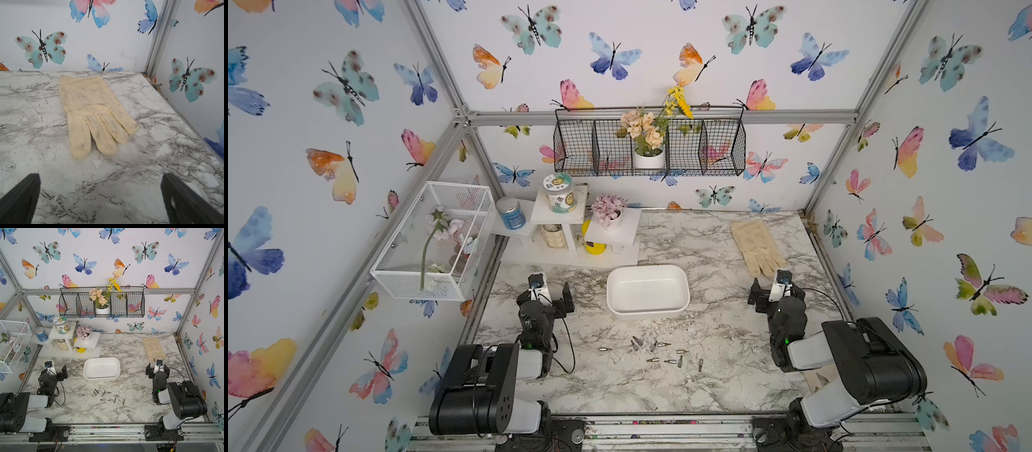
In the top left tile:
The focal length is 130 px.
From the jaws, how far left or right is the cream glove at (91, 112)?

Approximately 0.5in left.

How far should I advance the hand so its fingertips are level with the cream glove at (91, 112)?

6.8in from the fingertips.

